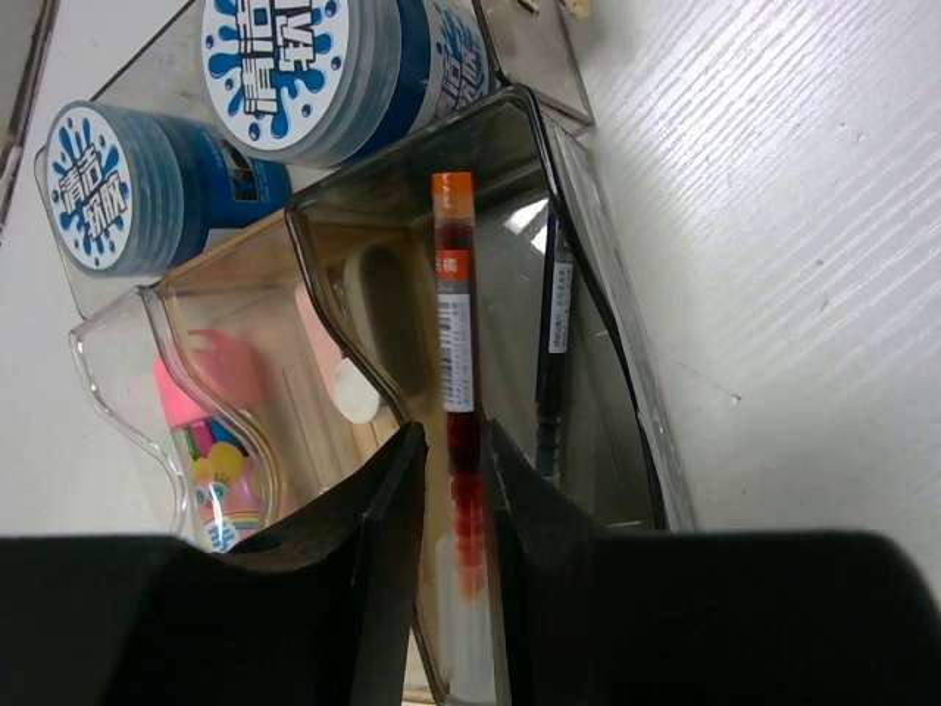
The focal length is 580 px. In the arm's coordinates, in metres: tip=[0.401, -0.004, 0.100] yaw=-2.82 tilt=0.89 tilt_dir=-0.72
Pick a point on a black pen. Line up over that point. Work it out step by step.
Black pen: pixel (557, 339)
Going straight down, the gripper lands at: (550, 391)
Offset right in the picture: about 0.003 m
Offset up in the picture: about 0.018 m
Picture right, in the arm's axes = (cos(yaw), sin(yaw)) = (cos(-2.82), sin(-2.82)) = (-0.949, -0.316)
Picture up, in the arm's axes = (-sin(yaw), cos(yaw)) = (0.316, -0.949)
Move = offset right * picture right + offset up * picture up = 0.003 * (-0.949, -0.316) + 0.018 * (0.316, -0.949) = (0.003, -0.018) m
Goal = tip + move = (0.401, -0.004) + (0.003, -0.018) = (0.404, -0.022) m
Distance to move = sqrt(0.003^2 + (-0.018)^2) = 0.018 m
Already lined up (within 0.02 m)? 0.018 < 0.02, so yes
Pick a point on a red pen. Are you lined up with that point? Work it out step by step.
Red pen: pixel (453, 294)
Going straight down, the gripper lands at: (550, 391)
Offset right in the picture: about 0.007 m (as if seen from straight overhead; perspective puts the point's pixel left of the landing spot)
Offset up in the picture: about 0.036 m
Picture right, in the arm's axes = (cos(yaw), sin(yaw)) = (cos(-2.82), sin(-2.82)) = (-0.949, -0.316)
Picture up, in the arm's axes = (-sin(yaw), cos(yaw)) = (0.316, -0.949)
Move = offset right * picture right + offset up * picture up = 0.007 * (-0.949, -0.316) + 0.036 * (0.316, -0.949) = (0.005, -0.036) m
Goal = tip + move = (0.401, -0.004) + (0.005, -0.036) = (0.406, -0.040) m
Distance to move = sqrt(0.005^2 + (-0.036)^2) = 0.036 m
Lined up (within 0.02 m)? 0.036 >= 0.02, so no
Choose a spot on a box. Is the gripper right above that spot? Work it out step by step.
Box: pixel (603, 294)
Going straight down, the gripper lands at: (550, 391)
Offset right in the picture: about 0.032 m
Offset up in the picture: about 0.035 m
Picture right, in the arm's axes = (cos(yaw), sin(yaw)) = (cos(-2.82), sin(-2.82)) = (-0.949, -0.316)
Picture up, in the arm's axes = (-sin(yaw), cos(yaw)) = (0.316, -0.949)
Move = offset right * picture right + offset up * picture up = 0.032 * (-0.949, -0.316) + 0.035 * (0.316, -0.949) = (-0.019, -0.043) m
Goal = tip + move = (0.401, -0.004) + (-0.019, -0.043) = (0.382, -0.047) m
Distance to move = sqrt((-0.019)^2 + (-0.043)^2) = 0.047 m
Lined up (within 0.02 m)? 0.047 >= 0.02, so no
